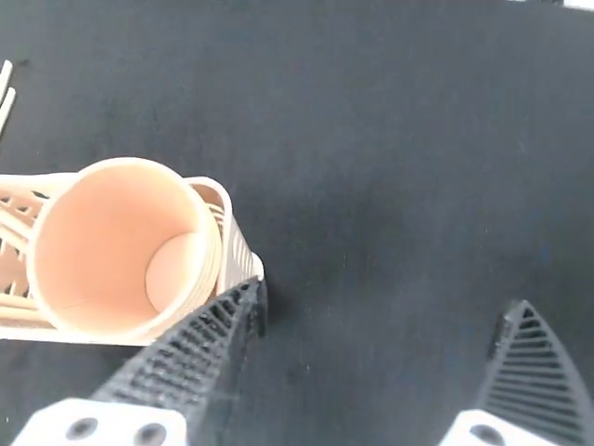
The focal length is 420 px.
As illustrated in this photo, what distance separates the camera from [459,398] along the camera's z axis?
12.30 inches

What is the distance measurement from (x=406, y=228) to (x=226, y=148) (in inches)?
6.53

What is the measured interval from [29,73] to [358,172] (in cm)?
31.7

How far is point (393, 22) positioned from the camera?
385 millimetres

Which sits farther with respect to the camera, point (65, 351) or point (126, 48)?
point (126, 48)

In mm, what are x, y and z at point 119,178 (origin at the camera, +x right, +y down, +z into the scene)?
(-78, -17, 191)

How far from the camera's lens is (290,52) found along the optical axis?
38.4cm

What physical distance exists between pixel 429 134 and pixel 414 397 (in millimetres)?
210

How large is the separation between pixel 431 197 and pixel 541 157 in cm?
9.7

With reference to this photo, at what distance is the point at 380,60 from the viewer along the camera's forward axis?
377 mm

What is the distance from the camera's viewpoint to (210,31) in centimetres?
39.4

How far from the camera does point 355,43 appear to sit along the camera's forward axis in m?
0.382

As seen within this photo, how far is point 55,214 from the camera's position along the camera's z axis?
0.601 ft

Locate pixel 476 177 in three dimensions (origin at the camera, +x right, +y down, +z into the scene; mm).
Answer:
(152, -32, 349)

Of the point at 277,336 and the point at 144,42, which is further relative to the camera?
the point at 144,42

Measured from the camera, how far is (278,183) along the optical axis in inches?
14.03

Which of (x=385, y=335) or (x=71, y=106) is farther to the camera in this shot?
(x=71, y=106)

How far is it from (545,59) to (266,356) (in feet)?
1.131

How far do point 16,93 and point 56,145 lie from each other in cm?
6.9

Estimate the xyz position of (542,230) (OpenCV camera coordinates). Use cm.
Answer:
(19.8, 1.1, 33.6)

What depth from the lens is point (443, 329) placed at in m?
0.323
